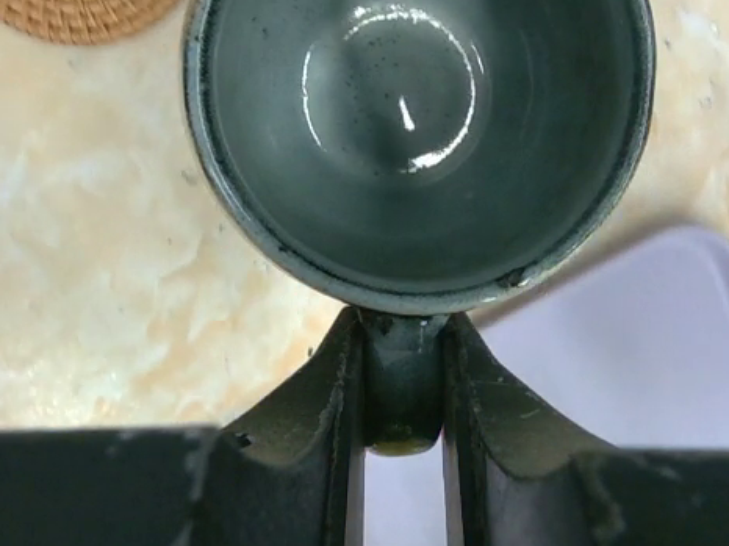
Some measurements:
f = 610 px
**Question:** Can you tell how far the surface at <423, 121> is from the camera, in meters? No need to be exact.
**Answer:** 0.13 meters

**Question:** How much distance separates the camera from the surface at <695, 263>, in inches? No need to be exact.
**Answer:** 11 inches

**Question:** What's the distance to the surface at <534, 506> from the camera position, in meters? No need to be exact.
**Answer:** 0.04 meters

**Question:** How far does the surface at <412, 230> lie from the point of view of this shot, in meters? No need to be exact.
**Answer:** 0.12 meters

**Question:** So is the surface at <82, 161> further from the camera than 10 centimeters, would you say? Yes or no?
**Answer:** yes

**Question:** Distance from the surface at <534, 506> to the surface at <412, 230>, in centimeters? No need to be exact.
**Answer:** 8 centimeters

